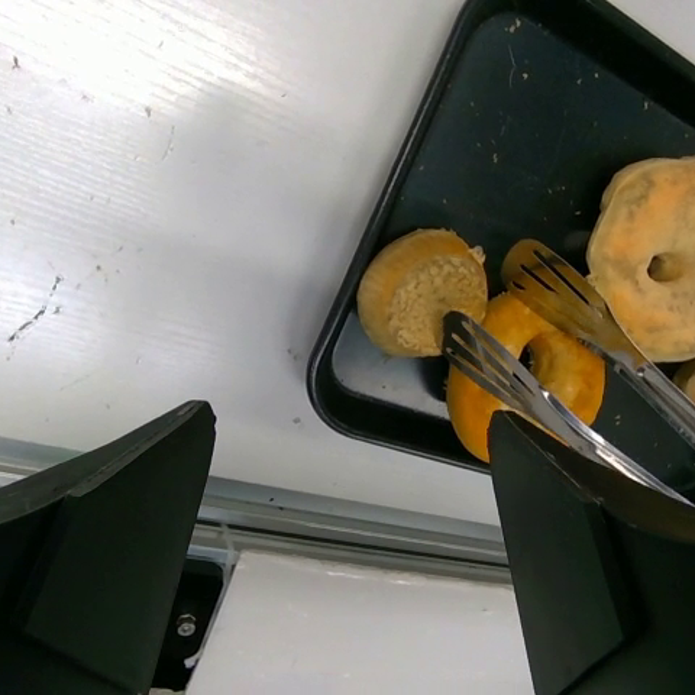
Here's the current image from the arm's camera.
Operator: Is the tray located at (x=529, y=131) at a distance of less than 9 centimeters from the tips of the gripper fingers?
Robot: no
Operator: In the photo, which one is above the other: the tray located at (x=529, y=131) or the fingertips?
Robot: the tray located at (x=529, y=131)
